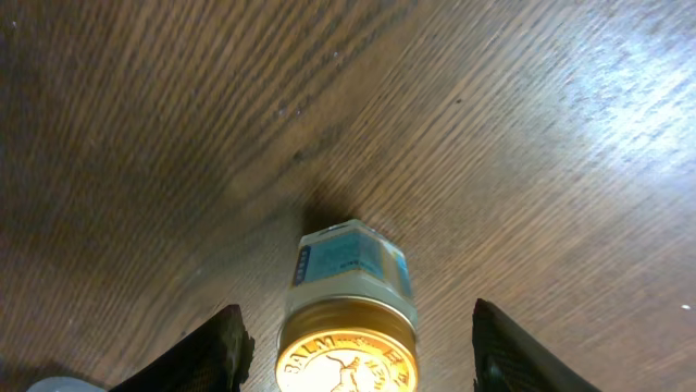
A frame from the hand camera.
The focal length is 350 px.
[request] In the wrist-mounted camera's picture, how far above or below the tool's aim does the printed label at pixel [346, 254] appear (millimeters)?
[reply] 8 up
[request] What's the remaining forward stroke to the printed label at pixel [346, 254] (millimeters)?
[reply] 22
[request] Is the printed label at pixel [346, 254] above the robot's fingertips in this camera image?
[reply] yes
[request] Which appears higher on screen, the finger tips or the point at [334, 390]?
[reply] the finger tips
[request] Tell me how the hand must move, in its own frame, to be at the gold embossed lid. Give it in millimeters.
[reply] 3 right, 3 down and 8 back
